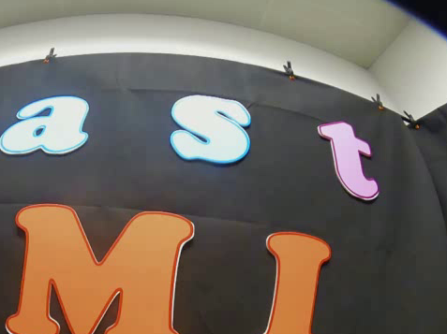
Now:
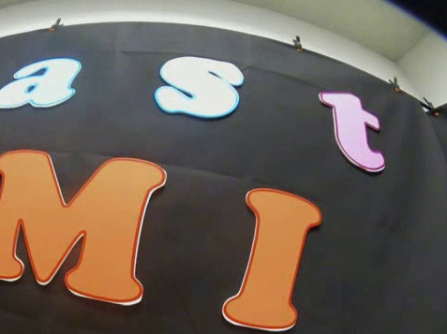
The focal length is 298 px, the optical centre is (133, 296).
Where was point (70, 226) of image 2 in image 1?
[105, 284]
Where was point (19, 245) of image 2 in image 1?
[52, 305]
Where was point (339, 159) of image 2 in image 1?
[340, 192]
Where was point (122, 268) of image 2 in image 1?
[160, 321]
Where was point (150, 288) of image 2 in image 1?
out of view
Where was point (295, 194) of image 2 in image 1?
[308, 233]
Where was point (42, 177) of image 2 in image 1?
[70, 234]
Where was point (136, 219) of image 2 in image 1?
[169, 273]
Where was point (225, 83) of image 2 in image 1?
[235, 124]
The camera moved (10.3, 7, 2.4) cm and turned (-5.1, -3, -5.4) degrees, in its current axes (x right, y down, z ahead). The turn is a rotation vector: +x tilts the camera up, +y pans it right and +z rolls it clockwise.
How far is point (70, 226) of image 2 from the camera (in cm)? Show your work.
Match in image 1: (105, 284)
Lens distortion: too large to triangulate
Estimated depth ≈ 56.7 cm
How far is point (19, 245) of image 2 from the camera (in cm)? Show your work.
Match in image 1: (52, 305)
Lens distortion: too large to triangulate
Estimated depth ≈ 58.1 cm
